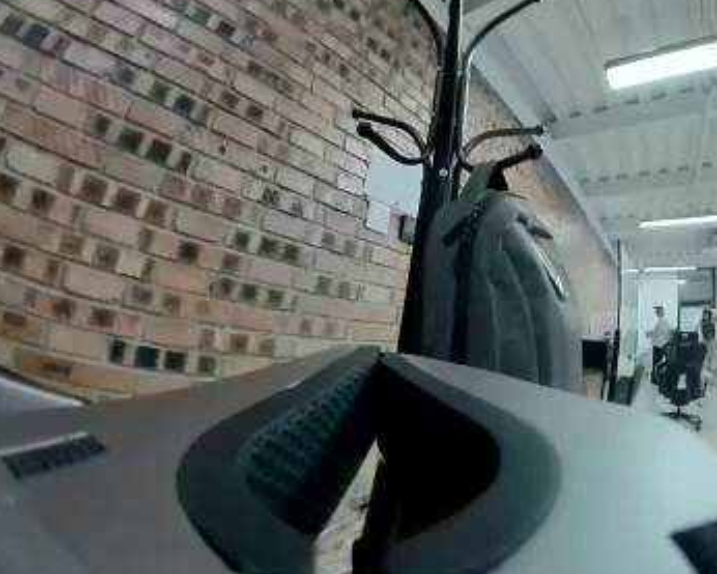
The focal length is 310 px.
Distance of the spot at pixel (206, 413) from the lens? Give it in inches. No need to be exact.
3 in.

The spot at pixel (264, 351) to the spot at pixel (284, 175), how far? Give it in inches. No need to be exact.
17 in.

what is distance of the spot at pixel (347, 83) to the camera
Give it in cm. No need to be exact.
82 cm.

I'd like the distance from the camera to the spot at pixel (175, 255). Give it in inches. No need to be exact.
25 in.

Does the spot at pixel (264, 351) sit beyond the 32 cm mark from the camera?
Yes.

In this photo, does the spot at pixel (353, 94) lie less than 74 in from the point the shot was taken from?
Yes.

